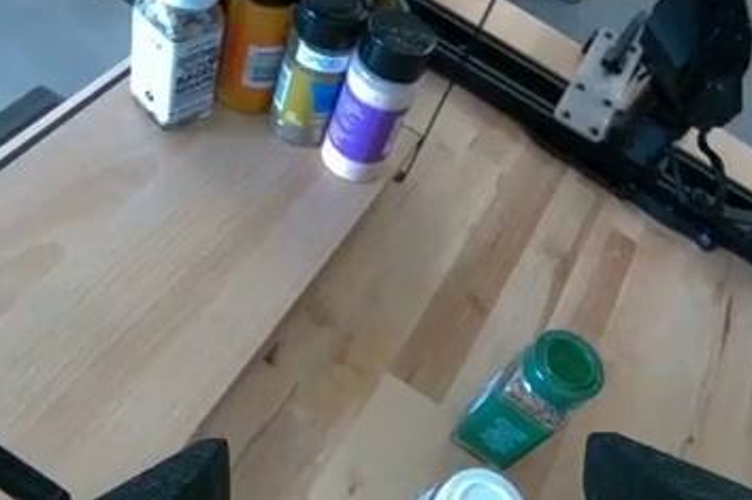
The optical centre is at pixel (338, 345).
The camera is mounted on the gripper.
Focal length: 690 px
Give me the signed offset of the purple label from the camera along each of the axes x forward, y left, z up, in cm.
45.7, -1.8, 14.4
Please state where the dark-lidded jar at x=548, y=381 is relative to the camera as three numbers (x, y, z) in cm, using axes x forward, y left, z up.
37.9, -11.6, -2.1
